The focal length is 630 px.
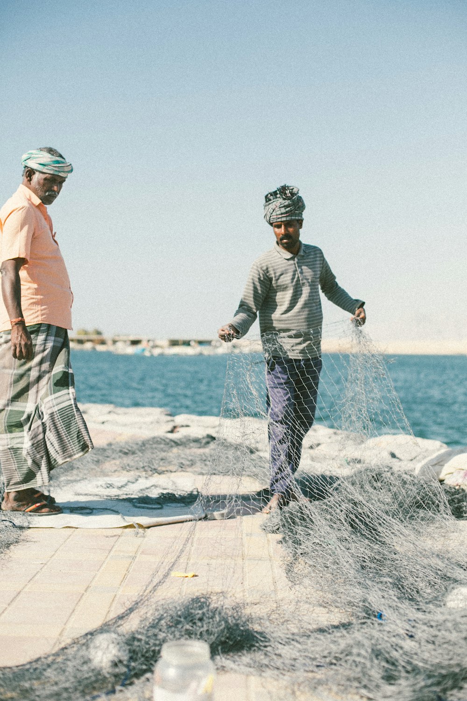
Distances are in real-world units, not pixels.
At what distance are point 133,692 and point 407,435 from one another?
13.0 ft

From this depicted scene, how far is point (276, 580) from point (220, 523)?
923mm

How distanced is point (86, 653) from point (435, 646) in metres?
0.99

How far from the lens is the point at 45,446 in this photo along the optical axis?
3.46 meters

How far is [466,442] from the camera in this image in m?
15.6

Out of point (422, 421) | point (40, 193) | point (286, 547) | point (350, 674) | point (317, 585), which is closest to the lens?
point (350, 674)

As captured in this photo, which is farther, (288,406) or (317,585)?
(288,406)

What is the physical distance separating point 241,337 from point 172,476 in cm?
165

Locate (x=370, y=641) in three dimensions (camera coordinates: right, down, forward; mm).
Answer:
(395, 841, 1822)

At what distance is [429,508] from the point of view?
3434mm

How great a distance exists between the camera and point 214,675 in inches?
58.6

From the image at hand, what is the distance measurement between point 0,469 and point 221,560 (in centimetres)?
238

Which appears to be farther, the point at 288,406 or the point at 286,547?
the point at 288,406

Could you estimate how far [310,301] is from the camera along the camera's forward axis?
3693 mm

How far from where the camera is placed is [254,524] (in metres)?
3.48

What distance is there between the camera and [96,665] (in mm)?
1747

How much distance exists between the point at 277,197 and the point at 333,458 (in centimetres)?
192

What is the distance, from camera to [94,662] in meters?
1.76

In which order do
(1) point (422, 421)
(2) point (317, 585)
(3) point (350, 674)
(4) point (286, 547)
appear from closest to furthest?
(3) point (350, 674)
(2) point (317, 585)
(4) point (286, 547)
(1) point (422, 421)

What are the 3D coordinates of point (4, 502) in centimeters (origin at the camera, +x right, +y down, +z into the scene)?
(-129, 86, 356)

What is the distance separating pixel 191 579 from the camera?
2.63 m

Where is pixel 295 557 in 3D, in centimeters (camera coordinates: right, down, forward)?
(28, 93, 285)

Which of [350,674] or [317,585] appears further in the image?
[317,585]
